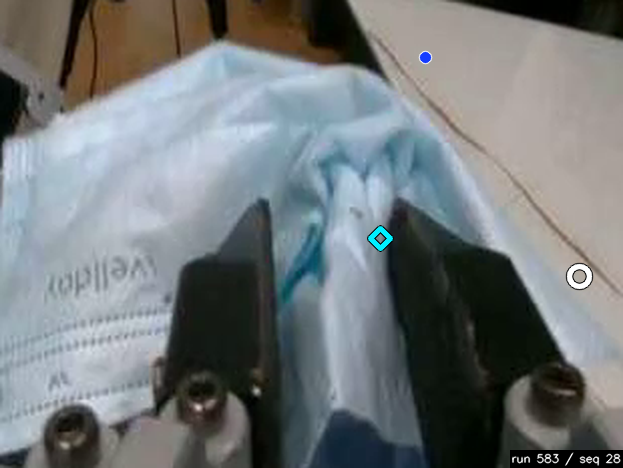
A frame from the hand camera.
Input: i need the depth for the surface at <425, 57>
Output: 0.510 m
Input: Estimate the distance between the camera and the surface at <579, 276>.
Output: 0.368 m
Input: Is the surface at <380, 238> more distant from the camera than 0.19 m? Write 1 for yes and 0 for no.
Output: 0
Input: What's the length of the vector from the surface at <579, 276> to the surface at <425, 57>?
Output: 0.194 m
